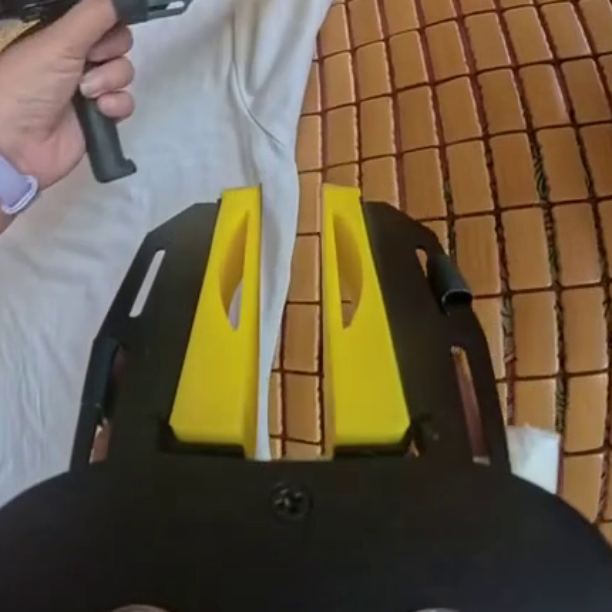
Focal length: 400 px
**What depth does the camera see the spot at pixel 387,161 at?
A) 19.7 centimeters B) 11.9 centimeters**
A

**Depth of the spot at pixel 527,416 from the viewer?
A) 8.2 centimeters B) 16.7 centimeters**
B

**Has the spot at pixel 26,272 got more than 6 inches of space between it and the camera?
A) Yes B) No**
A

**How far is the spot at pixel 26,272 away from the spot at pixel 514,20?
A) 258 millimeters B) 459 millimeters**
B

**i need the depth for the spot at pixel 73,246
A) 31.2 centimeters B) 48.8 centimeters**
A

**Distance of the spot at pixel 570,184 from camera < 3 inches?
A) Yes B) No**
B

